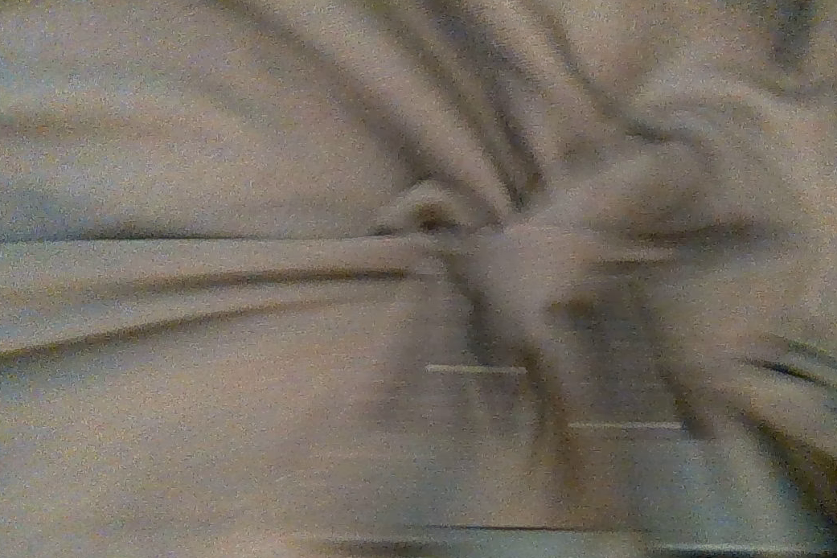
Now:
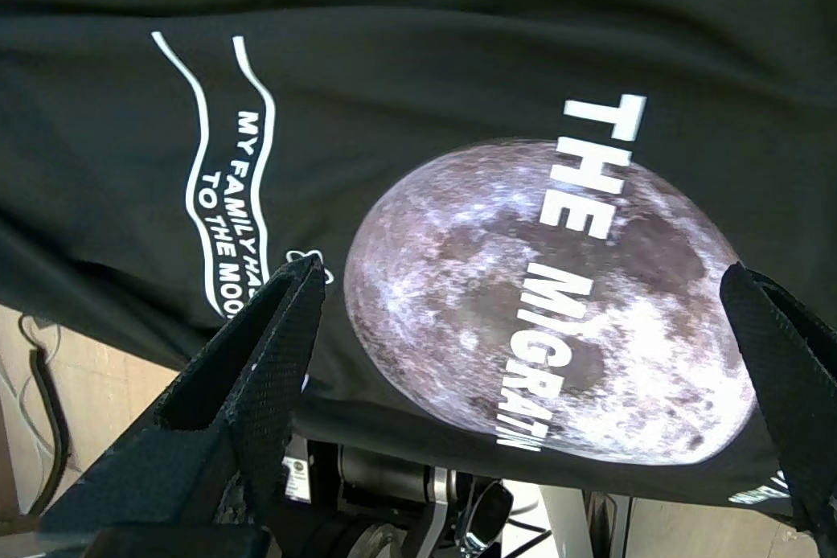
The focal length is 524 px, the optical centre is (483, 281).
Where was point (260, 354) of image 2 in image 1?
on the gripper
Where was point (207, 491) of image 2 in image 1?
on the gripper
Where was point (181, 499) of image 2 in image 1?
on the gripper
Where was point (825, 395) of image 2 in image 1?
on the gripper
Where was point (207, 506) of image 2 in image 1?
on the gripper
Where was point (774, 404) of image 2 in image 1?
on the gripper
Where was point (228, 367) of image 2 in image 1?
on the gripper
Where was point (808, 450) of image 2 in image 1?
on the gripper
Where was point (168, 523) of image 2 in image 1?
on the gripper
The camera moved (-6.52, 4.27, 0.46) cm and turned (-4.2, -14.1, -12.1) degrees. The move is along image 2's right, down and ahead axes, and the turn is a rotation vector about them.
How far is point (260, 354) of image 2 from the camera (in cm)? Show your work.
Match in image 1: it moves with the camera, so can't triangulate
Depth ≈ 8.1 cm
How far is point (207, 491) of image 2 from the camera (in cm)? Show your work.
Match in image 1: it moves with the camera, so can't triangulate
Depth ≈ 6.5 cm
